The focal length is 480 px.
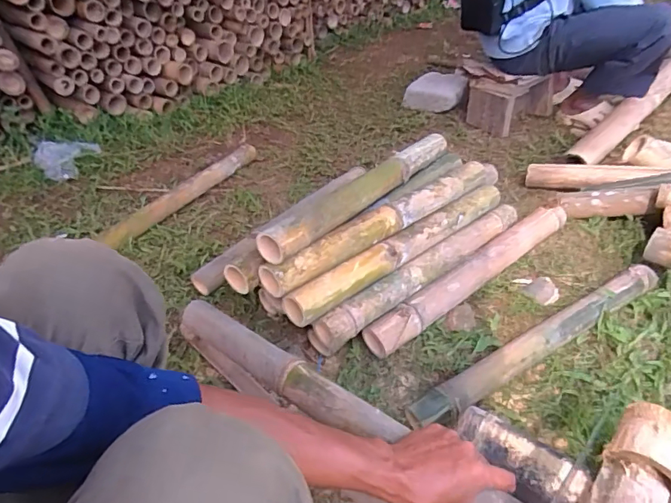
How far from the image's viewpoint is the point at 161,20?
1.848m

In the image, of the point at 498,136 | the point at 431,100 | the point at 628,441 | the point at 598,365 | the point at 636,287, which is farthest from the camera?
the point at 431,100

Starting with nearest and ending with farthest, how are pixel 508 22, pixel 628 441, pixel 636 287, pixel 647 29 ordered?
pixel 628 441 → pixel 636 287 → pixel 647 29 → pixel 508 22

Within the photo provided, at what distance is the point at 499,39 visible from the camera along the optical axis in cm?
154.2

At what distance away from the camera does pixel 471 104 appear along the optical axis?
1731 millimetres

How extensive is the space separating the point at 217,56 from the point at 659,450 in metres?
2.112

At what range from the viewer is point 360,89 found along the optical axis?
214.7cm

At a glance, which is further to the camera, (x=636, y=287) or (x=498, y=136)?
(x=498, y=136)

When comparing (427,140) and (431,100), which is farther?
(431,100)

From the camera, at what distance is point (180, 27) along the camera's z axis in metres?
1.954

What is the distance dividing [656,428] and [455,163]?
2.343 feet

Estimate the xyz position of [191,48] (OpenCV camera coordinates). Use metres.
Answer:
(-0.611, -0.861, 2.009)

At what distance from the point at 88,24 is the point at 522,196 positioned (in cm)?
158.6

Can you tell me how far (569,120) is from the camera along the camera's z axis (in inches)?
66.51

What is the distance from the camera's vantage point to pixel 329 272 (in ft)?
2.724

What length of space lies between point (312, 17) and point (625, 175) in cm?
184.6

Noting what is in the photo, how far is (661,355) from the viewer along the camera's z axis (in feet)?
2.770

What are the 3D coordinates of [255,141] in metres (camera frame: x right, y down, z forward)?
(-0.281, -0.388, 1.671)

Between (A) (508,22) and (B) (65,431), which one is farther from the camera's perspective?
(A) (508,22)

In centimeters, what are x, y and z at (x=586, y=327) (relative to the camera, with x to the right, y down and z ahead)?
(48.0, 14.6, 90.8)

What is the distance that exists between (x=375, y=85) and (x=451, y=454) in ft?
6.413

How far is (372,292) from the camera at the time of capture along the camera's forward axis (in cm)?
88.7

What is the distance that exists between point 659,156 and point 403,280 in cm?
81.8
